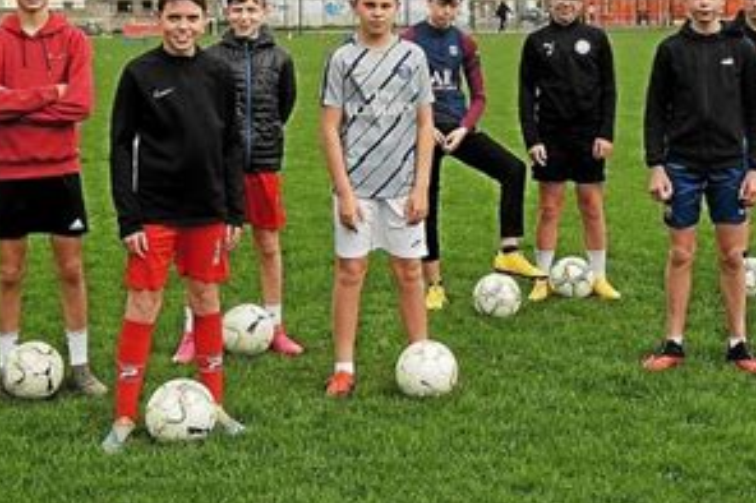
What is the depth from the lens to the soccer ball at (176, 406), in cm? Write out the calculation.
Edge pixels: (144, 412), (217, 411)
Real size parallel to the image plane: about 32.9 cm
Size in the image = sqrt((217 - 144)^2 + (412 - 411)^2) = 73 px
Focal length: about 1300 px
Distance from the camera = focal length * real size / size in the image = 1300 * 32.9 / 73 = 585.9 cm
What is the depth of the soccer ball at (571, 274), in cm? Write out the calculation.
Edge pixels: (549, 277), (593, 277)
Real size parallel to the image plane: about 29.6 cm
Size in the image = 593 - 549 = 44 px
Distance from the camera = focal length * real size / size in the image = 1300 * 29.6 / 44 = 874.5 cm
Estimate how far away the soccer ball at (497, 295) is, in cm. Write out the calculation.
Edge pixels: (472, 295), (522, 295)
Real size parallel to the image plane: about 31.8 cm
Size in the image = 522 - 472 = 50 px
Distance from the camera = focal length * real size / size in the image = 1300 * 31.8 / 50 = 826.8 cm
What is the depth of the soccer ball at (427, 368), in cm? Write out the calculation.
Edge pixels: (395, 369), (458, 369)
Real size parallel to the image plane: about 31.9 cm
Size in the image = 458 - 395 = 63 px
Distance from the camera = focal length * real size / size in the image = 1300 * 31.9 / 63 = 658.3 cm
